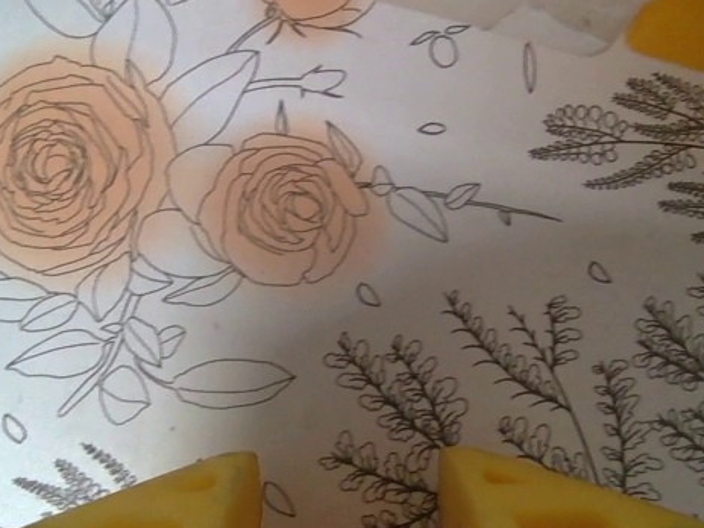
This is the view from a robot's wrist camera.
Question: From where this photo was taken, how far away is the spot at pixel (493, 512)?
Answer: approx. 7.0 cm

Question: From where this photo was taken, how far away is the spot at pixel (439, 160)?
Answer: approx. 9.9 cm

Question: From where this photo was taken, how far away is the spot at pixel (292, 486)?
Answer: approx. 9.8 cm

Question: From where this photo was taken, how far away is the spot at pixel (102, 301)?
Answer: approx. 10.2 cm

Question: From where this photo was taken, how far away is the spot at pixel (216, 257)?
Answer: approx. 10.1 cm

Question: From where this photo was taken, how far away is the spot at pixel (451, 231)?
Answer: approx. 9.8 cm

